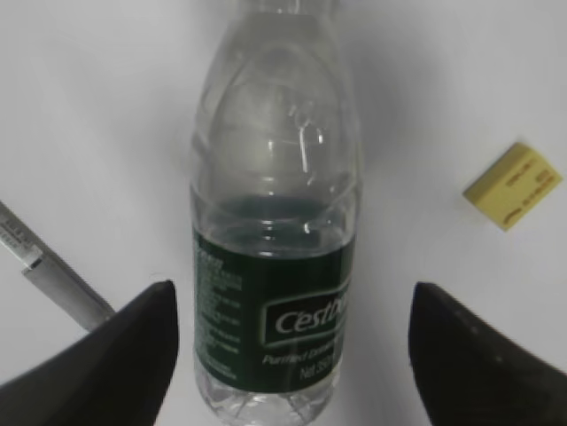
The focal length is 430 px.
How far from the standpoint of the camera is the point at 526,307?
0.220 meters

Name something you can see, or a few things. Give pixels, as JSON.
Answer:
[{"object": "water bottle", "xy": [275, 257]}]

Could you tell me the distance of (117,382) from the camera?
0.083 meters

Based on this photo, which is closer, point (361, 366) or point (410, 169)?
point (410, 169)

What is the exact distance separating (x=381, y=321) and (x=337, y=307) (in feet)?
0.242

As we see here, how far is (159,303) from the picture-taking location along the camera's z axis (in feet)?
0.339

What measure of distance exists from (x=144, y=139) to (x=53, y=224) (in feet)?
0.181

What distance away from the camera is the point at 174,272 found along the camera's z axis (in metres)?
0.198

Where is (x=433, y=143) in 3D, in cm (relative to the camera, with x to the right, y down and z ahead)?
(6.3, -2.2, 18.3)

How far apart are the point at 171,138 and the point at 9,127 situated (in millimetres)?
61

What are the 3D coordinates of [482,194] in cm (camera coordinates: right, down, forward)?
(8.4, -0.1, 18.6)

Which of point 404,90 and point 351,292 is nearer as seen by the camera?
point 404,90

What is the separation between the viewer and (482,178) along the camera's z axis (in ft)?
0.622

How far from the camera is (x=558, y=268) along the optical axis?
212 mm

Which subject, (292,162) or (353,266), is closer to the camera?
(292,162)

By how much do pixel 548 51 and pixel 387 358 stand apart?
15.9 cm

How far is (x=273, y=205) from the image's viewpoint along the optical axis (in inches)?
6.33

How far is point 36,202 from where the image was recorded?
181 mm
